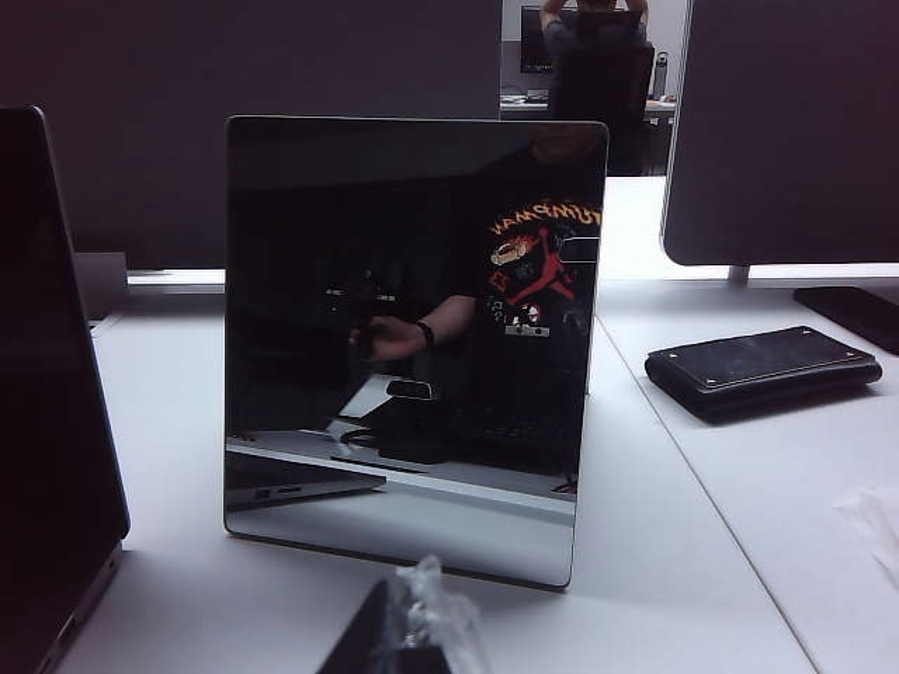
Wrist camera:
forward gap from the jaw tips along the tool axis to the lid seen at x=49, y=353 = 178 mm
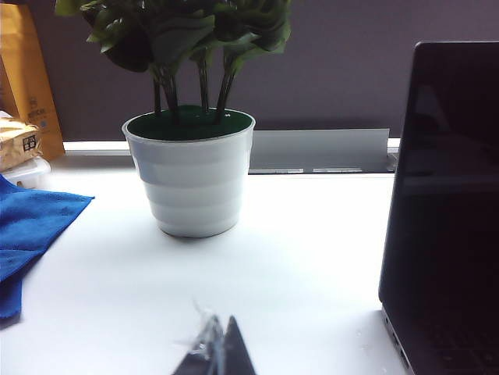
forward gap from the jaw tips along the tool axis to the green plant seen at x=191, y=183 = 280 mm
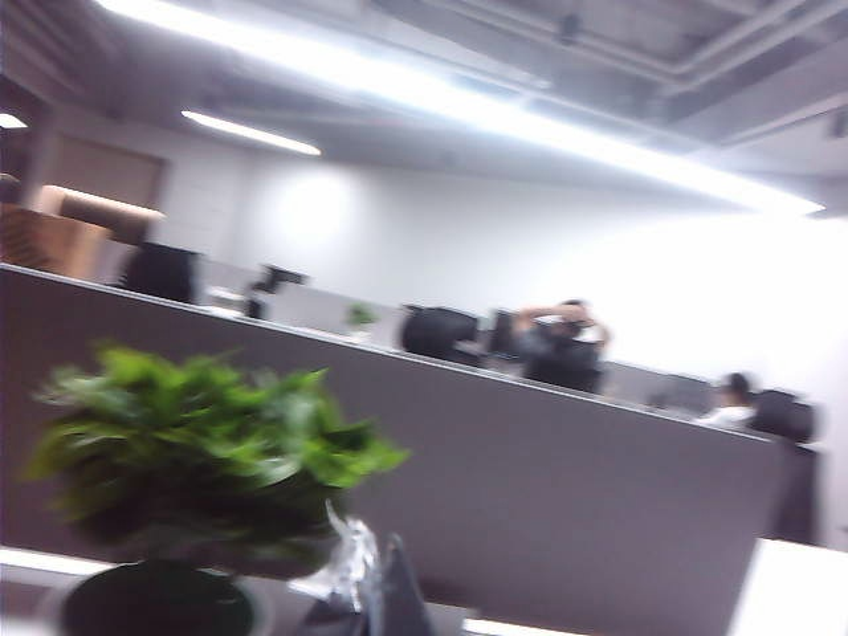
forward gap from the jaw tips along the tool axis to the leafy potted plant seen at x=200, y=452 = 225 mm
